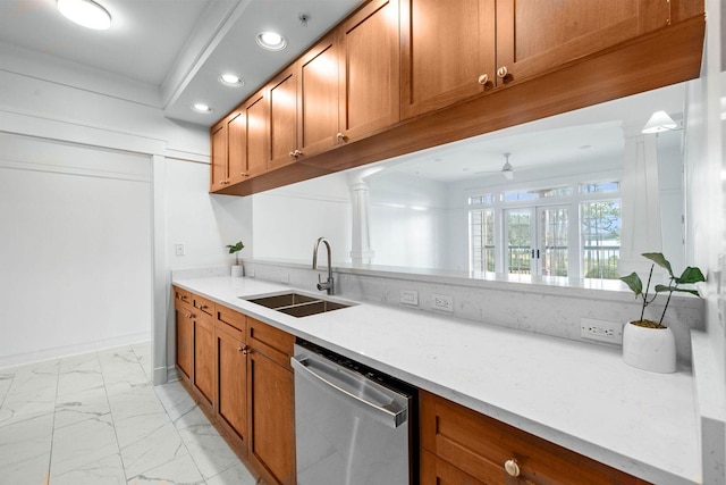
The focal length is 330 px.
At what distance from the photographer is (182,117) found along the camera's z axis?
9.62 ft

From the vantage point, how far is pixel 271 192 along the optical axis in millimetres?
4535

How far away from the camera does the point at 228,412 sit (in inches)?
76.7

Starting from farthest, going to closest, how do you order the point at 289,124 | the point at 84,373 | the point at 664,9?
the point at 84,373
the point at 289,124
the point at 664,9

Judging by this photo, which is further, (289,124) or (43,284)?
(43,284)

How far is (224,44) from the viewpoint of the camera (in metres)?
1.87

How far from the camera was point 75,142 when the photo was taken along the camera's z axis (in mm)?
2537

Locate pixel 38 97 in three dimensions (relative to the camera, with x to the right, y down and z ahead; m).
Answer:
(-2.36, -1.06, 2.39)

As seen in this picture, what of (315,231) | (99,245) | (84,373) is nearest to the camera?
(84,373)

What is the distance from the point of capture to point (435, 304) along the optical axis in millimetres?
1591

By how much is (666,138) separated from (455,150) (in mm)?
2999

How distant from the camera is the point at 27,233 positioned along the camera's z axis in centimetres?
335

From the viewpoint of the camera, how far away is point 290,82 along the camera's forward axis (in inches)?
79.5

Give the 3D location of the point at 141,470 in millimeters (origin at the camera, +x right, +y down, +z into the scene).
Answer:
(-1199, 1233, 1776)

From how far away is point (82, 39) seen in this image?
7.30 feet

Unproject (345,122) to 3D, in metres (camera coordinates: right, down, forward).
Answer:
(-0.09, -0.60, 1.65)

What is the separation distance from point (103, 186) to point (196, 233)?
1.72 metres

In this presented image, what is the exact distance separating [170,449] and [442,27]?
261 cm

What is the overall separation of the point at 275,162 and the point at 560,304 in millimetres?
1806

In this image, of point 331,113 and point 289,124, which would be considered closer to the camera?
point 331,113

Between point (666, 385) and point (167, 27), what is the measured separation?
9.72 ft

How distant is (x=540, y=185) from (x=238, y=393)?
6963 mm

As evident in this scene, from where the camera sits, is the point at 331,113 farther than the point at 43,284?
No
